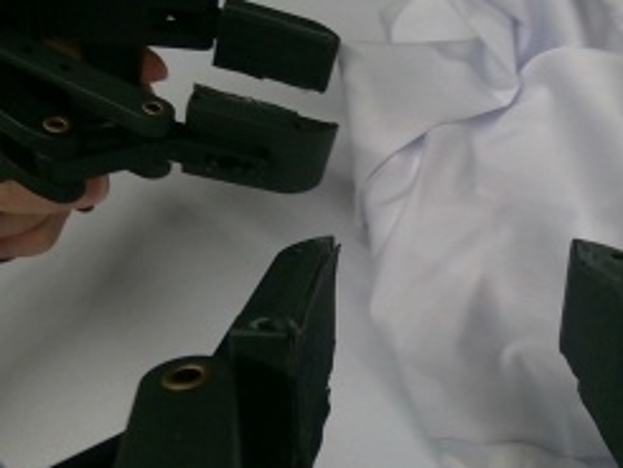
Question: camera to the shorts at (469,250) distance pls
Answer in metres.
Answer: 0.152 meters

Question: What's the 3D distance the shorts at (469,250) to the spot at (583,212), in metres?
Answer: 0.034 meters

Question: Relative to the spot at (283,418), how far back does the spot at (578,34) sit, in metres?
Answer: 0.101 meters

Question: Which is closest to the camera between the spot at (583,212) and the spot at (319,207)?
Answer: the spot at (583,212)

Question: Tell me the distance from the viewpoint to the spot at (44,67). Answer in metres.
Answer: 0.146 meters

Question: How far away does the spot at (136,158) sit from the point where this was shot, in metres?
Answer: 0.156 meters

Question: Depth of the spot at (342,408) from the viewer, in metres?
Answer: 0.169 meters

